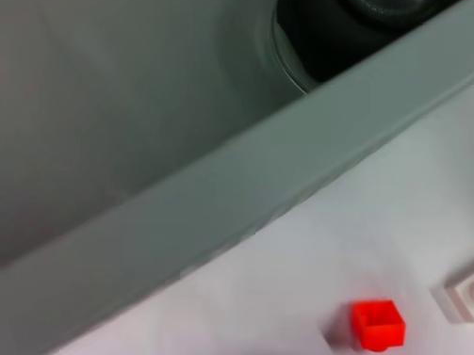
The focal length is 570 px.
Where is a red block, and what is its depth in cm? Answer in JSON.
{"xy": [377, 322], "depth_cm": 20.9}
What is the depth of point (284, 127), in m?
0.07
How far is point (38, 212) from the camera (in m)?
0.21
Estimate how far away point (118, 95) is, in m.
0.23
